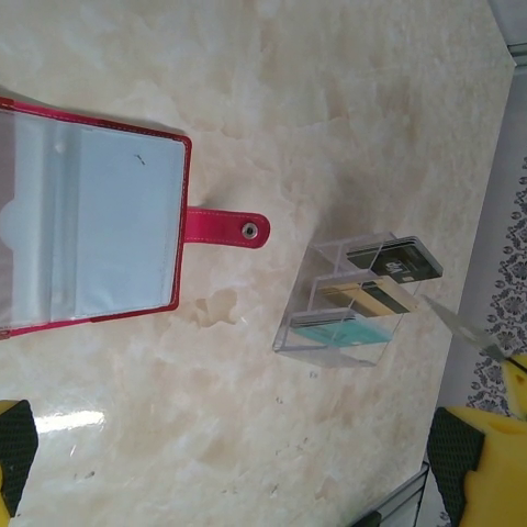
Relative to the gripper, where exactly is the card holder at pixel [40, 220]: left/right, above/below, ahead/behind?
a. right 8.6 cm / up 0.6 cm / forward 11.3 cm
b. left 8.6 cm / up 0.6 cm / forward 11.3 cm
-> b.
